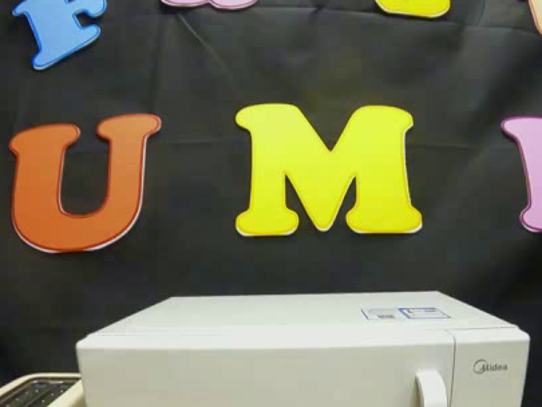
From where this photo was taken, how far away is the spot at pixel (59, 214)? Round it. Don't use digits.
Seventy-three centimetres

distance from camera to the spot at pixel (269, 32)? Round it. Don't use digits.
Eighty-four centimetres

Depth order question: does the spot at pixel (327, 186) come after the spot at pixel (384, 316) going away from the camera?
Yes

Guess how far the spot at pixel (507, 304) is from the lens. Round it. Don't use digits.
Seventy centimetres

Can you tell how far the spot at pixel (79, 115) is from the camera? Round it. Don't use digits.
Seventy-nine centimetres

Tell me the distance from the viewpoint to the spot at pixel (517, 107). Round it. Don't use digits.
Seventy-nine centimetres

What's the as-the-crow-flies distance from the spot at pixel (327, 186) to the spot at pixel (79, 115)? Round it. Don't use digits.
Fifty-one centimetres

